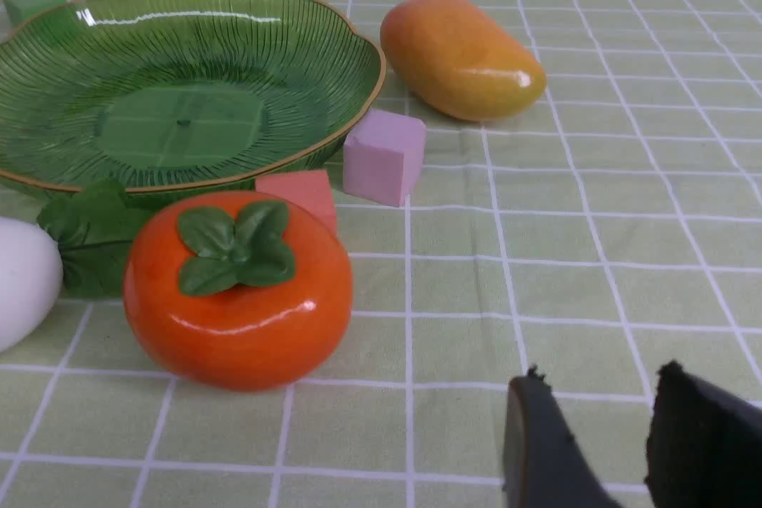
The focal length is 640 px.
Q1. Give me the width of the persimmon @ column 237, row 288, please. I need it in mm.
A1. 85 mm.

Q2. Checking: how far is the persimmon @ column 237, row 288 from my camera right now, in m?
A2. 0.229 m.

